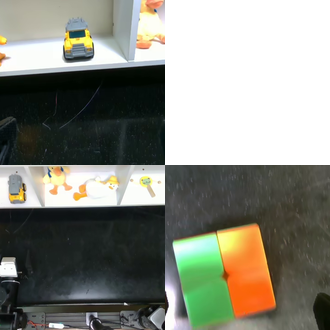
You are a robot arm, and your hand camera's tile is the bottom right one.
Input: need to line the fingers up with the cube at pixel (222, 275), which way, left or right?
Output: Left.
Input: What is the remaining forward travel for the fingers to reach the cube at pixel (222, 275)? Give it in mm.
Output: 13 mm.
